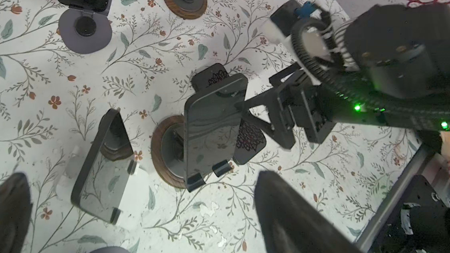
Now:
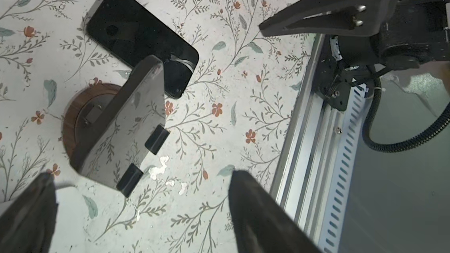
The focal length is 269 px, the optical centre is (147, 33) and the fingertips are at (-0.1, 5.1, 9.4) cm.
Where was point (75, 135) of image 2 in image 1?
[163, 138]
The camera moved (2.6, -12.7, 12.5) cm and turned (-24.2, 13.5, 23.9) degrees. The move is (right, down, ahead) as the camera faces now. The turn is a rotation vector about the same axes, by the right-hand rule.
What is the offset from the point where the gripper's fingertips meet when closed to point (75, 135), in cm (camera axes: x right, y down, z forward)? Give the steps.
In image 1: (163, 138)
Lens distortion: small
Corrected for the turn = (163, 138) rotated by (24.2, -13.5, -23.9) degrees = (117, 21)
Shift in y = 21 - 135 = -114 px
Pixels from centre = 21 - 33 = -12 px
Depth = (focal length * move down - pixels from centre * move ahead) / shift = (269 * (-12.7) - (-12) * 12.5) / (-114) = (-3416.3 - (-150)) / (-114) = -3266.3 / (-114) = 28.7 cm
Right of the camera ~ -7.6 cm
Down from the camera ~ 10.1 cm
Offset = (right, down, depth) - fingertips = (-7.6, 10.1, 28.7) - (-0.1, 5.1, 9.4) = (-7.5, 5.0, 19.3) cm
Is that point where the fingertips would close? no
